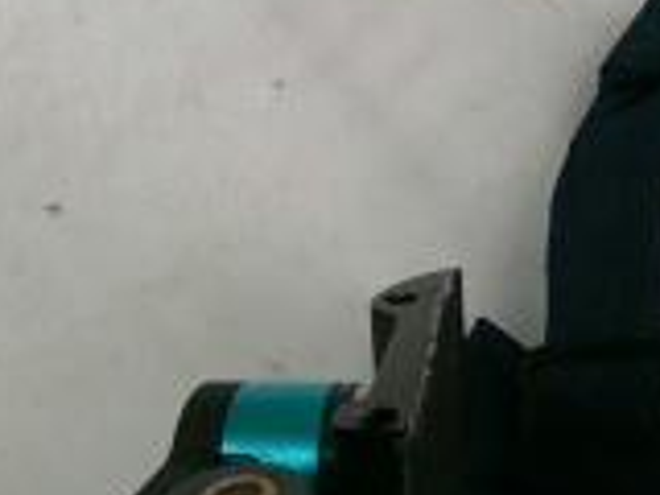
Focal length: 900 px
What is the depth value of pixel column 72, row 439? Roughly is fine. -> Roughly 14 cm from the viewpoint.
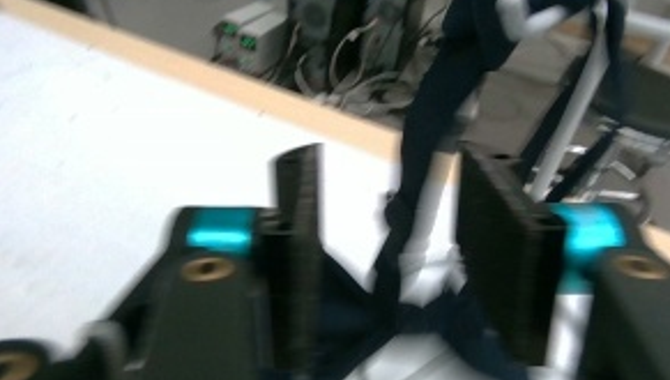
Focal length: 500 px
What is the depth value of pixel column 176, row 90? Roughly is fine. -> Roughly 44 cm from the viewpoint.
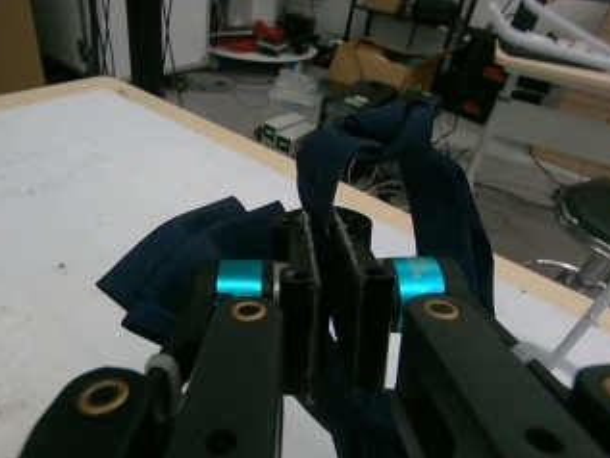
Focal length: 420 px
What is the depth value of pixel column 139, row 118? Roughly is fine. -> Roughly 53 cm from the viewpoint.
